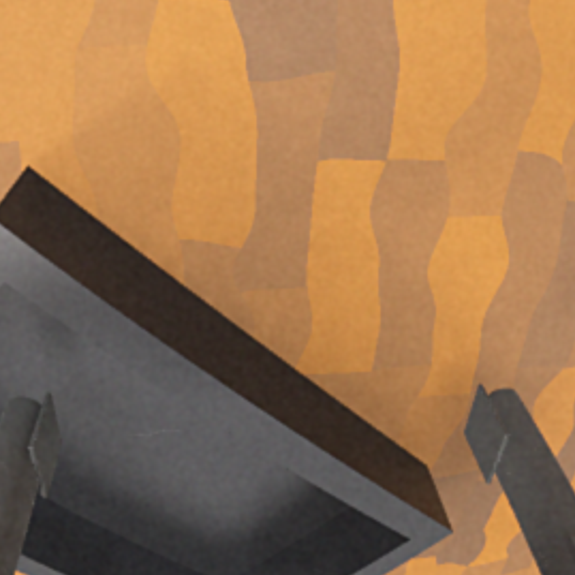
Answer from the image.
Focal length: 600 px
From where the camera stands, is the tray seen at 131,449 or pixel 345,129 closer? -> Pixel 345,129 is nearer.
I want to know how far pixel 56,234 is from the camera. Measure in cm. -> 9.1 cm, roughly.
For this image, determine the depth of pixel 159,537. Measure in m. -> The depth is 0.151 m.
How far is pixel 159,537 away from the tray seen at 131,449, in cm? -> roughly 3.6 cm
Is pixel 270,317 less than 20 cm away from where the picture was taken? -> Yes.
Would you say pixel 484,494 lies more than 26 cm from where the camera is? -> No.
